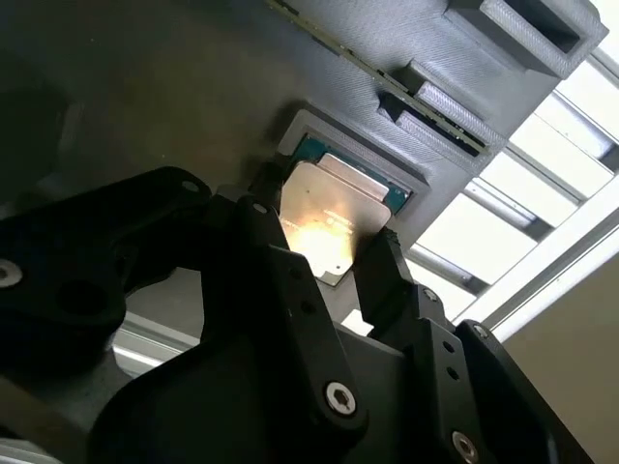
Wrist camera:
Q1. the depth at the cpu near (x=334, y=217), in cm?
A1. ~14.5 centimetres

Q2. Could you estimate how far point (x=452, y=256) is from the camera, in cm?
A2. ~18.2 centimetres

Q3. What depth does the camera see point (x=471, y=163) at, in cm?
A3. ~12.4 centimetres

Q4. What's the camera depth reading for point (x=161, y=105), in cm?
A4. ~13.6 centimetres

